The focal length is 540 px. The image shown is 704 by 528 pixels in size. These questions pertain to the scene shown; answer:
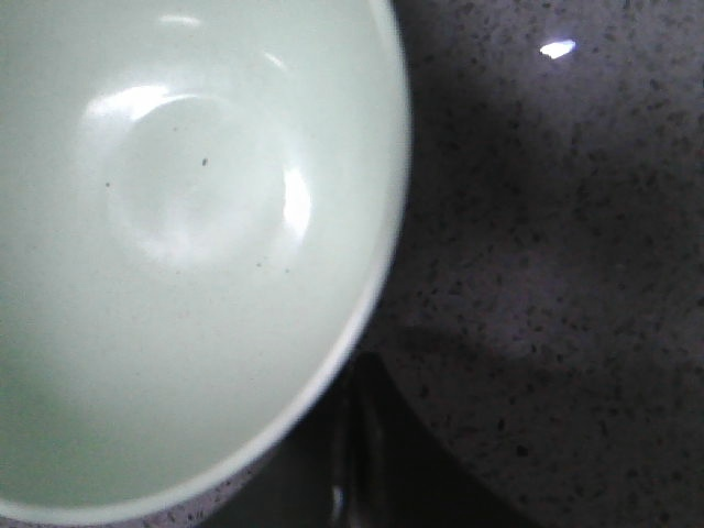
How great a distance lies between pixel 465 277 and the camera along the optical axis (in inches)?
5.38

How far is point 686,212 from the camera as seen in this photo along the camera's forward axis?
0.13 metres

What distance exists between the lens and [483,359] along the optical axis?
135 millimetres

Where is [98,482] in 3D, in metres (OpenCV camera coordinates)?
(-0.047, 0.044, 0.103)

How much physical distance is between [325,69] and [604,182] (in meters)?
0.07

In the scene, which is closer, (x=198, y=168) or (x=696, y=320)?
(x=696, y=320)

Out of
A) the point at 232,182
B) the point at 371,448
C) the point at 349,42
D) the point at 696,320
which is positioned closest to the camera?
the point at 371,448

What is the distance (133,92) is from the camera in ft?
0.49

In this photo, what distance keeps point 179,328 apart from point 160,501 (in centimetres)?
5.4

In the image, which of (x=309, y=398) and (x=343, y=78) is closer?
(x=309, y=398)

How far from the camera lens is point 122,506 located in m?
0.09

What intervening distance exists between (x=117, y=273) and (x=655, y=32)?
0.487 feet

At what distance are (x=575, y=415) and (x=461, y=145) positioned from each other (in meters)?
0.07

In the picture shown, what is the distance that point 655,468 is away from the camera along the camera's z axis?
0.413 ft

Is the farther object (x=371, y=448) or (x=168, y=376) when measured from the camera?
(x=168, y=376)

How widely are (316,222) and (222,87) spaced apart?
0.149ft

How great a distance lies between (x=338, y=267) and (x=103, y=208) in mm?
73

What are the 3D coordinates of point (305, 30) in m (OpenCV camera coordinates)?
(-0.010, -0.049, 0.121)

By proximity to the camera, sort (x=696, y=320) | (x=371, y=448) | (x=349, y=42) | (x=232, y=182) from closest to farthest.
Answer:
(x=371, y=448) < (x=349, y=42) < (x=696, y=320) < (x=232, y=182)

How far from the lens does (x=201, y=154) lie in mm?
148

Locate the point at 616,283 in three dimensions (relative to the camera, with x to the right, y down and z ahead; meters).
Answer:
(0.064, 0.008, 0.129)

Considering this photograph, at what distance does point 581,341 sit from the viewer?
0.13m

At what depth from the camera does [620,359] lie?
0.421 ft
